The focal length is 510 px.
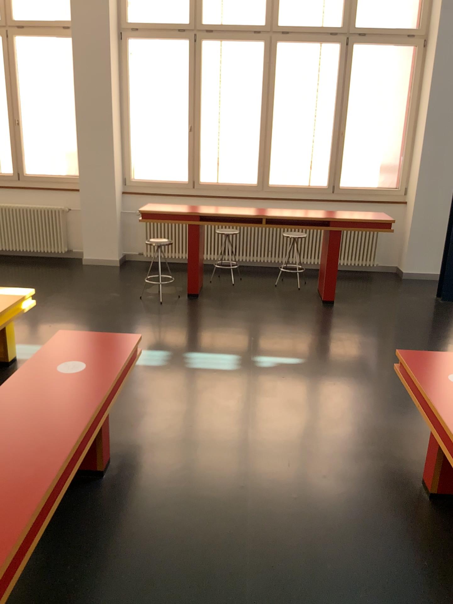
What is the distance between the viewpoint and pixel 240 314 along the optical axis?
4.80m

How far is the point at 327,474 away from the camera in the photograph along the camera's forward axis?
2.53m

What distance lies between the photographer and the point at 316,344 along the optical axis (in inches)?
162

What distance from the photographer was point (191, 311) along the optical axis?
15.9 ft

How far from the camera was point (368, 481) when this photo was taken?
2486 mm

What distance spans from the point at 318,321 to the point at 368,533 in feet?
8.57

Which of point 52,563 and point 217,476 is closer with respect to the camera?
point 52,563

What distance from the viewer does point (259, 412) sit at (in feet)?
10.1

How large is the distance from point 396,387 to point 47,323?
2.96m

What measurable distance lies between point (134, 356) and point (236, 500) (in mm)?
982

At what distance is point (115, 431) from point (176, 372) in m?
0.83

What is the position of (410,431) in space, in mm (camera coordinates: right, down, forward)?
(1059, 781, 2896)

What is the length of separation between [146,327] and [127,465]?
1.96 m

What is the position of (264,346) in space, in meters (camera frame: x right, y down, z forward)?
(0.31, 0.41, 4.06)

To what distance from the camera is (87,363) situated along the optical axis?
2615 mm

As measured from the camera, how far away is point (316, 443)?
278 centimetres

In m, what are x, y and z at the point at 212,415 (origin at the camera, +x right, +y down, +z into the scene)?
(-0.08, 0.72, 3.04)

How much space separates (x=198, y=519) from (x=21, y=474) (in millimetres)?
816

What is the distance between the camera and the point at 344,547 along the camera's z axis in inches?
82.0

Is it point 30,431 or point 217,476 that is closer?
point 30,431
